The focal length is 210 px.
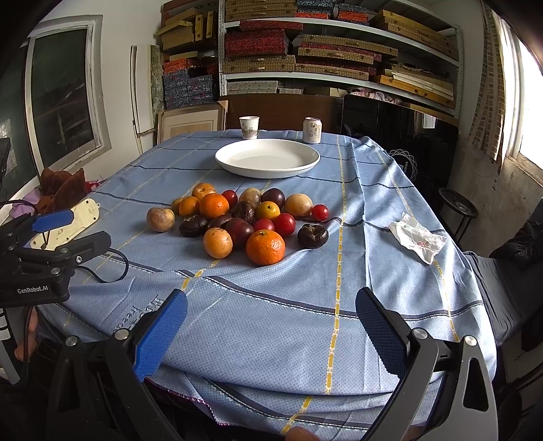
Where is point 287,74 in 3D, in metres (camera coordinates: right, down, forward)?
(0.103, -1.123, 1.186)

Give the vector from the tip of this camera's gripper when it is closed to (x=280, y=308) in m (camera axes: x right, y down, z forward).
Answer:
(0.006, 0.040, 0.070)

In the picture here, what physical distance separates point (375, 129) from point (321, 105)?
41.7cm

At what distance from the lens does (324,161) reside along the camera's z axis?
54.8 centimetres

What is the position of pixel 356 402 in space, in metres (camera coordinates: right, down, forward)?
(0.069, 0.141, 0.119)

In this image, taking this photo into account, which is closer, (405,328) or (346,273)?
(405,328)

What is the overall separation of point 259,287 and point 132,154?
1746 mm

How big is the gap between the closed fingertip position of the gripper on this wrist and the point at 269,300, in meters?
0.084

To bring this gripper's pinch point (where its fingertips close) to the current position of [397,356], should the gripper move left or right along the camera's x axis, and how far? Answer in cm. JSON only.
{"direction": "right", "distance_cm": 4.8}

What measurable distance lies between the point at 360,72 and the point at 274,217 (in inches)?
58.30

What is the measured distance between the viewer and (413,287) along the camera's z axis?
0.218 m

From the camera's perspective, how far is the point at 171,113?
1.429m

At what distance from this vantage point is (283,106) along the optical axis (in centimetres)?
133.3

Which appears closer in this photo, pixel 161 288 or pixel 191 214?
pixel 161 288

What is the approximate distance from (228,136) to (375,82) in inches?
46.63

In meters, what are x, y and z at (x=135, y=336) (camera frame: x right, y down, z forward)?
(-0.054, 0.041, 0.061)

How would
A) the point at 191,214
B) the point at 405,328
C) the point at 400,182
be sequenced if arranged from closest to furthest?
the point at 405,328
the point at 191,214
the point at 400,182

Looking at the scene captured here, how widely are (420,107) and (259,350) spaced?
68.24 inches

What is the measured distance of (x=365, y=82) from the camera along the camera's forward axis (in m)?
1.111

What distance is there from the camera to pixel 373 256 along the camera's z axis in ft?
0.870

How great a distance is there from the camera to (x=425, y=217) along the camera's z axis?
1.066ft

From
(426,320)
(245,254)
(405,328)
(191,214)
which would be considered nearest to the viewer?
(405,328)

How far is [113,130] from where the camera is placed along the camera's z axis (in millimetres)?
1086

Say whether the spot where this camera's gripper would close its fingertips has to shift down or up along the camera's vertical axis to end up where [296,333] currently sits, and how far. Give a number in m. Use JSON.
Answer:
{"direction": "down", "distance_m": 0.057}

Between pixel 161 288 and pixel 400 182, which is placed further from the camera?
pixel 400 182

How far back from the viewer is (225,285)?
212 millimetres

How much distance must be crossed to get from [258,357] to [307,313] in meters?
0.070
